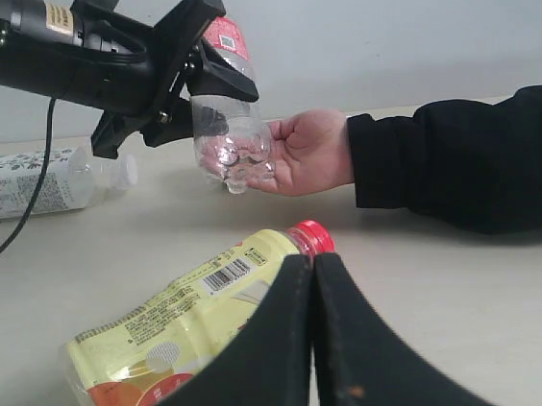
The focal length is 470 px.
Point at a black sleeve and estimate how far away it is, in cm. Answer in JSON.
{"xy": [526, 161], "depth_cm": 36.0}
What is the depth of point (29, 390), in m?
0.338
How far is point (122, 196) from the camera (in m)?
0.558
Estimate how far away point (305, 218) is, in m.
0.480
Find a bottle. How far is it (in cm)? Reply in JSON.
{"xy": [135, 377], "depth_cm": 21.9}
